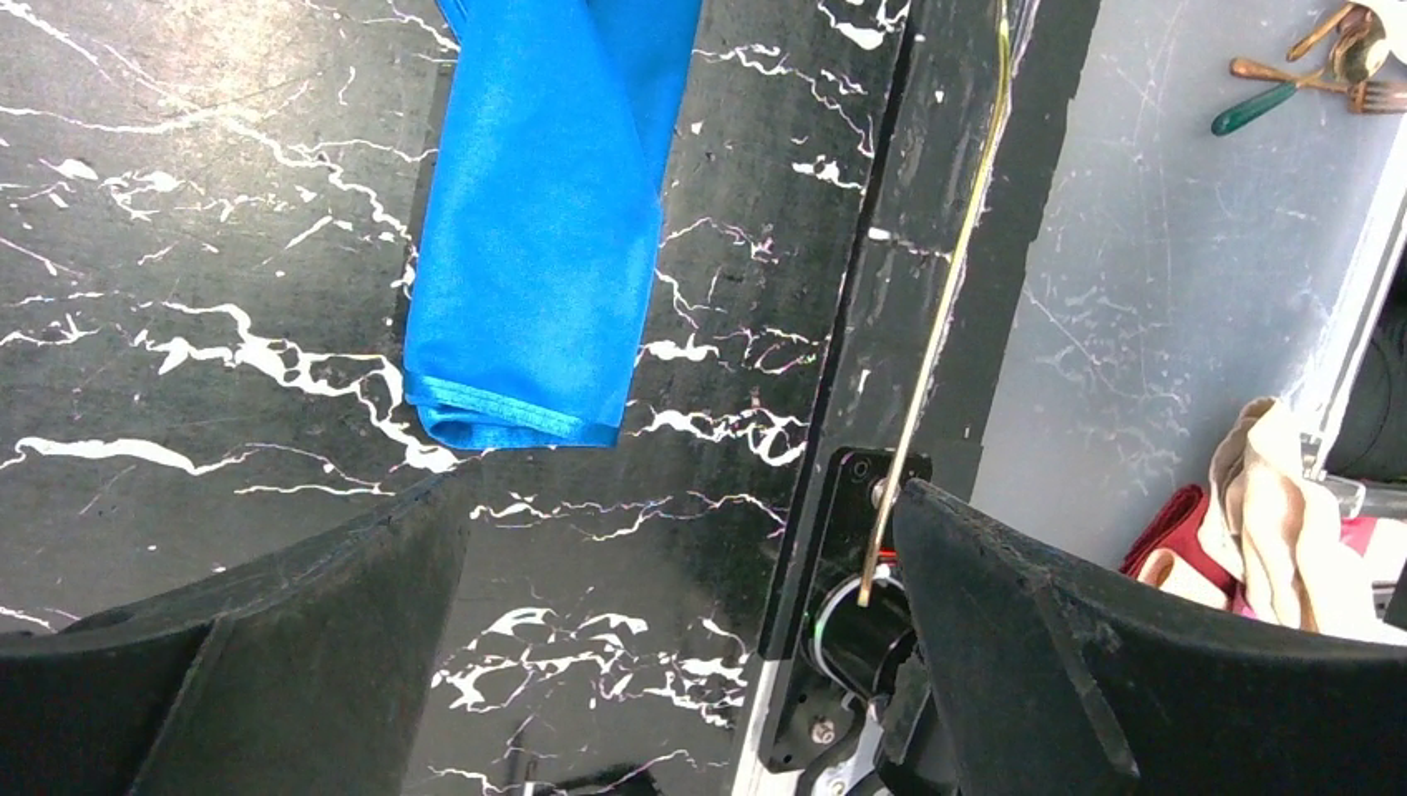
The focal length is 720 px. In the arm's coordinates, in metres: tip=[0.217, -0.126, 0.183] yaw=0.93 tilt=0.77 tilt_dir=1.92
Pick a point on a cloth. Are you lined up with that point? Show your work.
Cloth: at (540, 239)
Where the gripper would land if it went straight down: (507, 364)
Offset right in the image ≈ 0.016 m
Offset up in the image ≈ 0.047 m
Image right, in the arm's axes = (cos(yaw), sin(yaw)) = (cos(0.93), sin(0.93)) = (0.598, 0.802)
Image up, in the arm's axes = (-sin(yaw), cos(yaw)) = (-0.802, 0.598)
Move = offset right × image right + offset up × image up = 0.016 × (0.598, 0.802) + 0.047 × (-0.802, 0.598) = (-0.028, 0.041) m
Target = tip + move = (0.217, -0.126) + (-0.028, 0.041) = (0.189, -0.085) m
Distance to move = √((-0.028)² + 0.041²) = 0.050 m
Lined up (within 0.02 m)? 0.050 ≥ 0.02, so no
